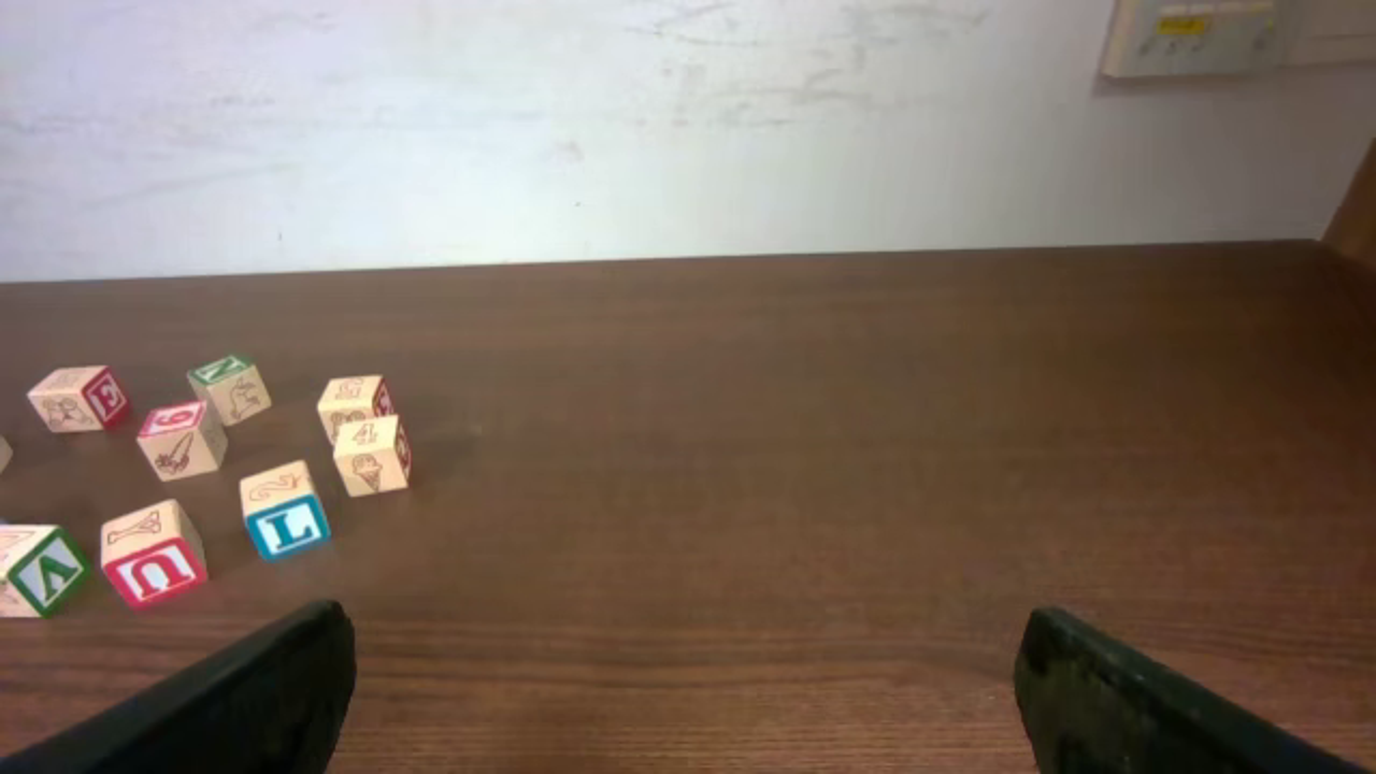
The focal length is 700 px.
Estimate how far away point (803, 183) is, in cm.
59.5
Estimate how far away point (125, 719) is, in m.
0.062
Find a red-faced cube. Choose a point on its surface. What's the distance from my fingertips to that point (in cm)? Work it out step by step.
Where the fingertips would meet: pixel (680, 640), depth: about 9.5 cm
Red-faced cube: pixel (78, 398), depth: about 41.8 cm
Ahead = object depth - fingertip depth = 41.8 - 9.5 = 32.3 cm
Right of the fingertips: about -36.5 cm
Down from the fingertips: about -2.6 cm
Total distance = sqrt(ahead^2 + right^2 + down^2) = sqrt(32.3^2 + (-36.5)^2 + (-2.6)^2) = 48.8 cm
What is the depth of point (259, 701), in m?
0.074
